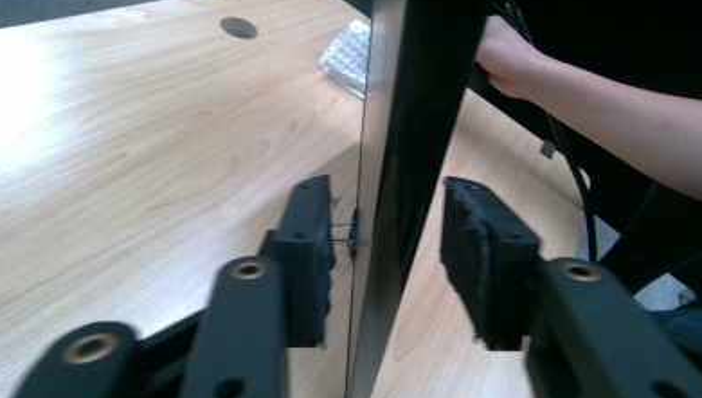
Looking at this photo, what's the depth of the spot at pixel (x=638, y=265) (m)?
0.545 m
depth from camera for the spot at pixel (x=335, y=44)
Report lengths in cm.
51.0 cm
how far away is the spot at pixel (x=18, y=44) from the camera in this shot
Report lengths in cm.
36.1 cm
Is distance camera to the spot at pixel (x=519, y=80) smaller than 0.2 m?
Nope
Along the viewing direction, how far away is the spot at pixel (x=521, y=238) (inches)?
3.1 in
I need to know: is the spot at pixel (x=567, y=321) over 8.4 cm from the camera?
Nope
